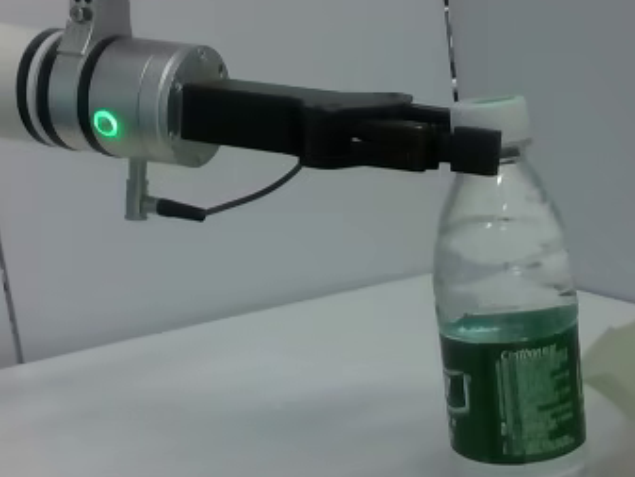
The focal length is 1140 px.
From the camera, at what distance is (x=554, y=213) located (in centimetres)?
47.4

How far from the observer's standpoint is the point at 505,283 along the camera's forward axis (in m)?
0.462

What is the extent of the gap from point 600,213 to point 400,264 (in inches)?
8.48

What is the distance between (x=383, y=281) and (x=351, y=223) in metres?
0.061

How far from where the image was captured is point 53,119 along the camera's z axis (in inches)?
21.60

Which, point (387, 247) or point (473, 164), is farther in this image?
point (387, 247)

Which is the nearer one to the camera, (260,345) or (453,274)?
(453,274)

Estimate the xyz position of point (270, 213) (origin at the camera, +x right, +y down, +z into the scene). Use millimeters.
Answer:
(-40, -21, 958)

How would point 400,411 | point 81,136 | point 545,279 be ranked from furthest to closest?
point 400,411 > point 81,136 > point 545,279

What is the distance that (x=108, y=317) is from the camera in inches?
36.17

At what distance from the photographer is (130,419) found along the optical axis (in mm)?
713

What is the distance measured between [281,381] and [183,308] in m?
0.213

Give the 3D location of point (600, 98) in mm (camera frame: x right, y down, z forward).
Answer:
(205, -101, 825)

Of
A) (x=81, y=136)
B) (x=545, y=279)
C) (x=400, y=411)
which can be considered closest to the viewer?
(x=545, y=279)

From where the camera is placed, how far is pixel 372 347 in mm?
797

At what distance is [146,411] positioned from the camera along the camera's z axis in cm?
72.2

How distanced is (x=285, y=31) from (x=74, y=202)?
221 mm

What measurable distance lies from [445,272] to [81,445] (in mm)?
294

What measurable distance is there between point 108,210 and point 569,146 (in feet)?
1.193

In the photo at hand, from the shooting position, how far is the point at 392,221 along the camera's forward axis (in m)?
1.002

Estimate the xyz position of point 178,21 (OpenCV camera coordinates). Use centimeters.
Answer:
(-11.0, -17.1, 90.5)

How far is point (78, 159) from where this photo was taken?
2.927 ft
